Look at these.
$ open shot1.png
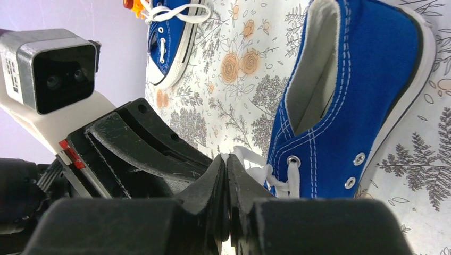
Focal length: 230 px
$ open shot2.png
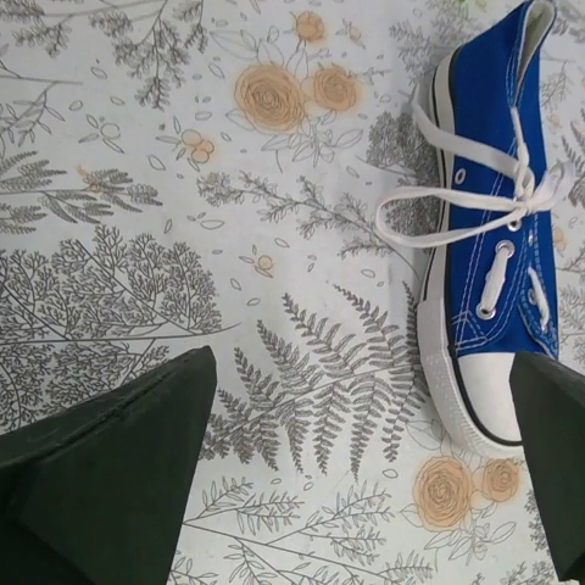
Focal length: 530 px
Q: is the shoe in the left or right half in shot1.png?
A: right
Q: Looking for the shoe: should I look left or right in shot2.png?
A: right
